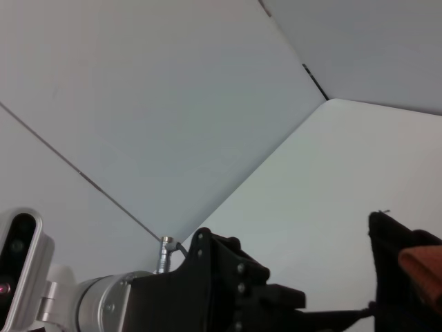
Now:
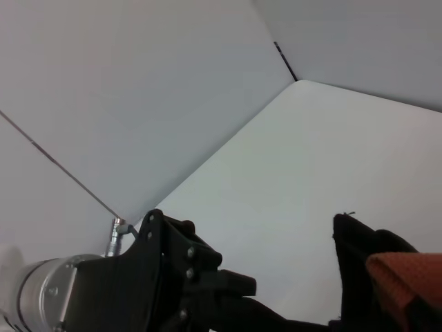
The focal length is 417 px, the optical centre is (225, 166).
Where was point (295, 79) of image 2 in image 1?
[327, 99]
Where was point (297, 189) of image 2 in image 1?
[331, 206]
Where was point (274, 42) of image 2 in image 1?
[302, 64]
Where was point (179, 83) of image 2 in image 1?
[213, 109]
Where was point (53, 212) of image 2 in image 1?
[100, 238]
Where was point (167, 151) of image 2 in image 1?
[204, 175]
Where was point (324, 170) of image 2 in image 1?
[357, 186]
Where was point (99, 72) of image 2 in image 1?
[138, 104]
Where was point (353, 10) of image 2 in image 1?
[376, 28]
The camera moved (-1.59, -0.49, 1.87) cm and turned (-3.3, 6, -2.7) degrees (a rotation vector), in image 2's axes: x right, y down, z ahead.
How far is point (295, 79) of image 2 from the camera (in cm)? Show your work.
In image 1: (327, 99)
Lens distortion: small
Corrected for the turn = (327, 99) rotated by (3.3, -6, 2.7) degrees = (286, 80)
Shift in x = 286 - 295 = -9 px, too small to triangulate
Depth by eye ≈ 81.4 cm
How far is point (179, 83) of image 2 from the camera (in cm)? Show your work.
In image 1: (213, 109)
Lens distortion: small
Corrected for the turn = (213, 109) rotated by (3.3, -6, 2.7) degrees = (172, 82)
Shift in x = 172 - 179 = -7 px, too small to triangulate
Depth by eye ≈ 71.5 cm
